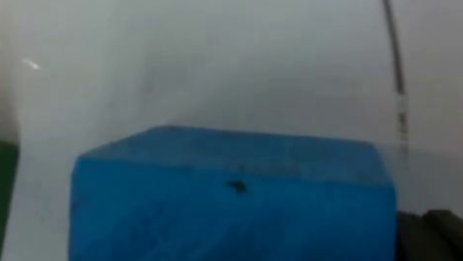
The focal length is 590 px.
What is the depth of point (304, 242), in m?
0.090
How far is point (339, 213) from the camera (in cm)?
9.0
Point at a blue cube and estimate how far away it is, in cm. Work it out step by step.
Location: (232, 224)
Edge pixels: (69, 219), (395, 219)
Apparent size = 395 - 69 = 326 px
Actual size: about 5.0 cm
Distance from the camera = focal length * actual size / apparent size = 590 * 5.0 / 326 = 9.0 cm
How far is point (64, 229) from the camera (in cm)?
15.0
